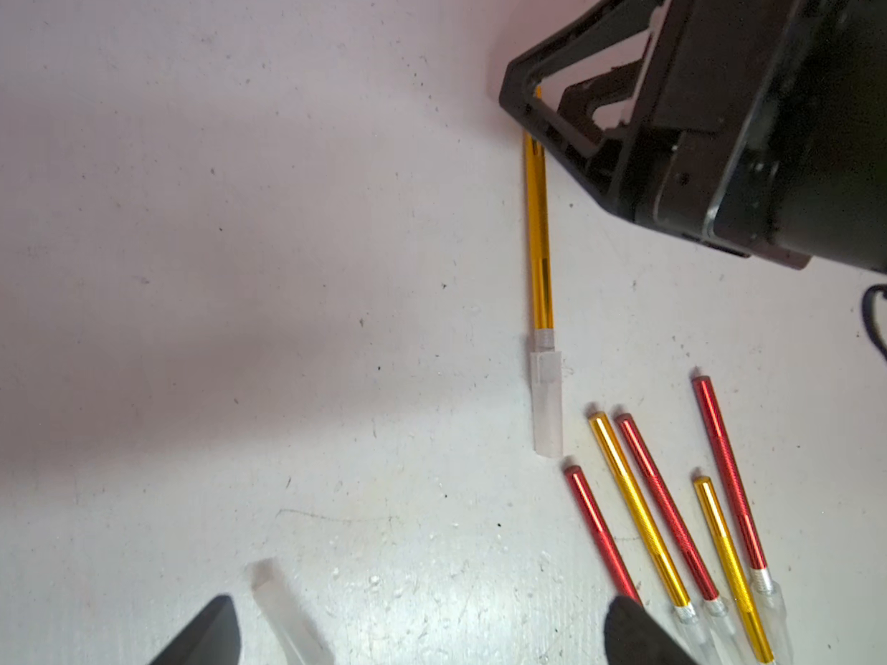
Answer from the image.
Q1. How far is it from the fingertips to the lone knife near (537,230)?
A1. 6.1 in.

